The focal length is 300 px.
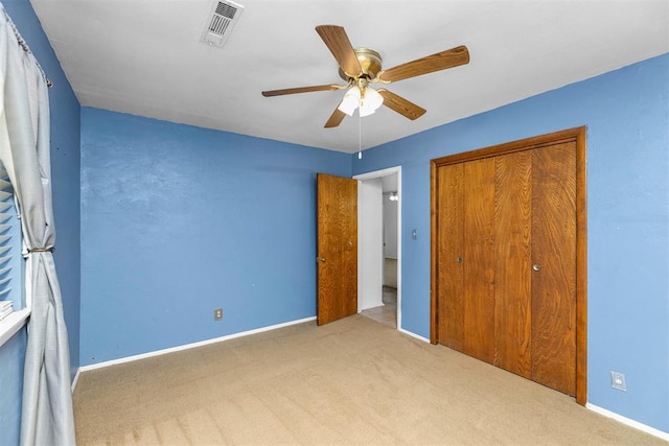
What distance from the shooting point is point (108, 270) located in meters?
2.77

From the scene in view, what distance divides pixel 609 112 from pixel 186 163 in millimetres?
3671

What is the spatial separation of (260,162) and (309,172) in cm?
71

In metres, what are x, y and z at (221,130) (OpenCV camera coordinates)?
(-1.28, -1.05, 3.35)

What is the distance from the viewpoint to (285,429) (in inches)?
75.9

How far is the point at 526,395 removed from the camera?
91.0 inches

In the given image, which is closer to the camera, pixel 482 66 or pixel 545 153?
pixel 482 66

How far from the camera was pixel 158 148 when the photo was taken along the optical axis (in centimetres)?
301

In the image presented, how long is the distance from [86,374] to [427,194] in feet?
12.1

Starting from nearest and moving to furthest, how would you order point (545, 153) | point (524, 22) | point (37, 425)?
1. point (37, 425)
2. point (524, 22)
3. point (545, 153)

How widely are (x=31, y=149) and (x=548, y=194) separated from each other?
3.23 metres

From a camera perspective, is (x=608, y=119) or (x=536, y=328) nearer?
(x=608, y=119)

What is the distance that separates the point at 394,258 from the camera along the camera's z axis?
323 inches

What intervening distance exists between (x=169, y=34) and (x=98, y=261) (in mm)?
2163

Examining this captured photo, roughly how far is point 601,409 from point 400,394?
139 cm

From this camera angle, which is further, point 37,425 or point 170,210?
point 170,210

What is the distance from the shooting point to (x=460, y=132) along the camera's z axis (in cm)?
303

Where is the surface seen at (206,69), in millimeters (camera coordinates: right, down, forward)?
(-888, -1065, 2057)

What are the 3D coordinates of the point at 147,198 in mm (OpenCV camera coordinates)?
(-1861, -240, 2959)

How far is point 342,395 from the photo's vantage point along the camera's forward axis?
7.54ft

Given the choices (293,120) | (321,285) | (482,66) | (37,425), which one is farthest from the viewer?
(321,285)

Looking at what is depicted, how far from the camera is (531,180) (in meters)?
2.52

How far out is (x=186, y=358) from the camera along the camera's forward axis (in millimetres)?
2924
